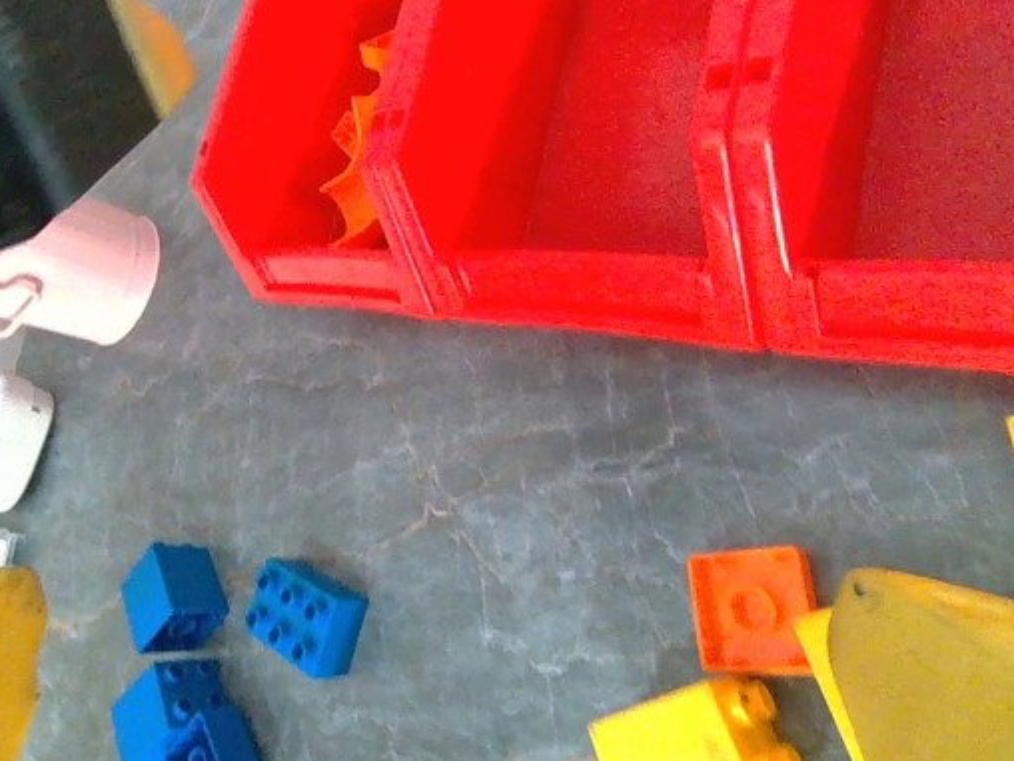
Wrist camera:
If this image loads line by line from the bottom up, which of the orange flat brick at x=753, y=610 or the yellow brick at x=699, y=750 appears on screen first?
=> The yellow brick.
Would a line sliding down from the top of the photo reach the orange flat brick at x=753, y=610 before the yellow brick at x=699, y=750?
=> Yes.
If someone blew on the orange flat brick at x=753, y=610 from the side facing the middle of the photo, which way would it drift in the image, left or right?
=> Right.
